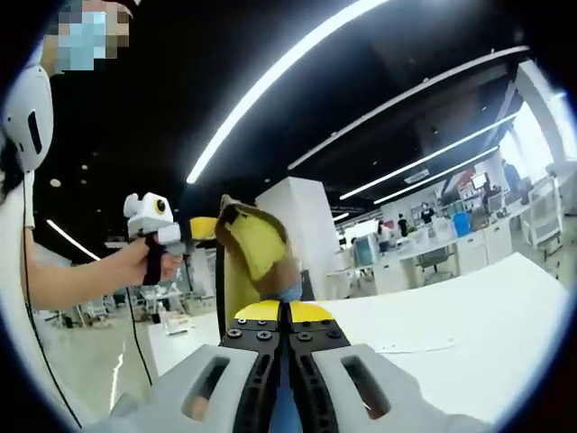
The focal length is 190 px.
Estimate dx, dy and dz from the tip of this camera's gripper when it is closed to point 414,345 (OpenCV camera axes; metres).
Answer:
(0.389, 0.340, 0.257)

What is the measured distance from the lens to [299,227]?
126.84 inches

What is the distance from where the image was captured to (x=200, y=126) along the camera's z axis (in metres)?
2.100

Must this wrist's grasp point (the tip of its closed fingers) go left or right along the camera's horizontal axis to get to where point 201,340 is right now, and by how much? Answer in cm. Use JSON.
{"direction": "left", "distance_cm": 49.7}

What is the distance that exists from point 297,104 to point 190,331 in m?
2.645

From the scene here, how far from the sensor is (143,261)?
0.793ft

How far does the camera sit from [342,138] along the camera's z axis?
2.946 m

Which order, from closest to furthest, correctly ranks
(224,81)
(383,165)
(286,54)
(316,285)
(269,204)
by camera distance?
(286,54) → (224,81) → (316,285) → (269,204) → (383,165)

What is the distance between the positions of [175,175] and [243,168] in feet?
4.082

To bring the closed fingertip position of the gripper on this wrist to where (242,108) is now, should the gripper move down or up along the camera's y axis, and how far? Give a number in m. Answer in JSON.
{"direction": "up", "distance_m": 1.106}

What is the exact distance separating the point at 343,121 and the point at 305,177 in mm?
1598

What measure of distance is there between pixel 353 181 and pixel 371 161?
97.7cm

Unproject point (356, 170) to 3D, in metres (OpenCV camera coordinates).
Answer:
(1.711, -1.093, 4.222)

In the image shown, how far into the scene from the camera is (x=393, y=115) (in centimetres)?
247.5

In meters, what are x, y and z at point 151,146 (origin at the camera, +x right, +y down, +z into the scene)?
(-1.887, -0.995, 2.083)

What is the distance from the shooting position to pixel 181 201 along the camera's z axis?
374.5 cm

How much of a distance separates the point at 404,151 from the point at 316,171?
7.185 feet

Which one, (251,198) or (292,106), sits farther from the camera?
(251,198)

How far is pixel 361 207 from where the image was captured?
5.817 m

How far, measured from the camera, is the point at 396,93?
203.1 centimetres

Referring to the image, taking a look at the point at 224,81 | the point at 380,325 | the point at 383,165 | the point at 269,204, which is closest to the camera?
the point at 380,325

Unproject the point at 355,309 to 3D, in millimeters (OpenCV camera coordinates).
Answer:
(394, 515, 917)

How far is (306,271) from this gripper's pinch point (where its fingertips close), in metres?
3.015

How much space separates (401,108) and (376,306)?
9.872 feet

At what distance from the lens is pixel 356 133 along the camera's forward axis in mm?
2845

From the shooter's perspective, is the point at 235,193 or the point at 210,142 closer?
the point at 210,142

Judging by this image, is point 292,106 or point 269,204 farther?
point 269,204
